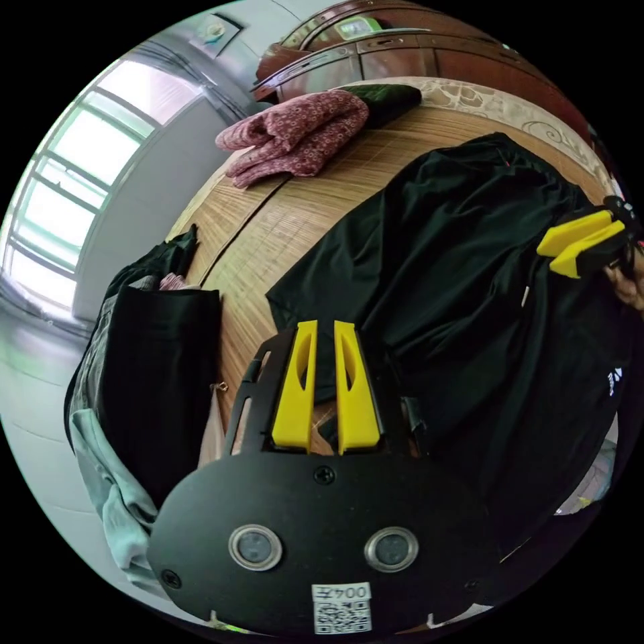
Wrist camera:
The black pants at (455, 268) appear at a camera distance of 162 mm.
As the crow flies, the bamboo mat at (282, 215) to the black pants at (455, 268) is 314 mm.
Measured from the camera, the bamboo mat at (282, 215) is 323 mm away.
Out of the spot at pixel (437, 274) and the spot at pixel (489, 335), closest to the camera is the spot at pixel (489, 335).
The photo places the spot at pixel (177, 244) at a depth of 515 mm.
